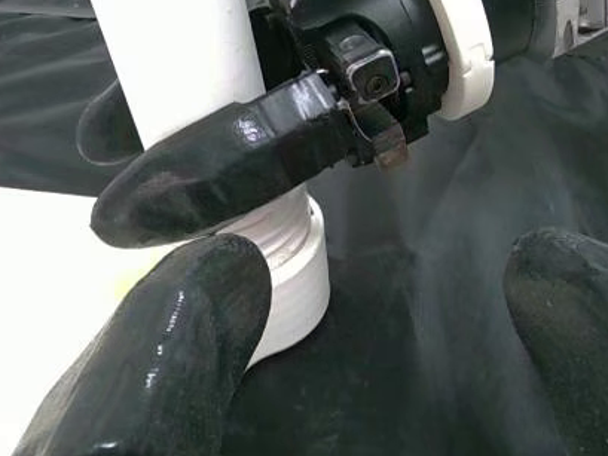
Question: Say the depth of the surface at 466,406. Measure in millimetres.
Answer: 182

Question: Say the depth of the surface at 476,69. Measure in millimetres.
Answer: 148

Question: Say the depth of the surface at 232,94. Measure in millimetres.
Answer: 145

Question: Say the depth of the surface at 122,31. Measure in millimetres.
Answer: 140

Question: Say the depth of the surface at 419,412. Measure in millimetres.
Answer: 182

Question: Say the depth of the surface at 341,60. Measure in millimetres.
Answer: 134

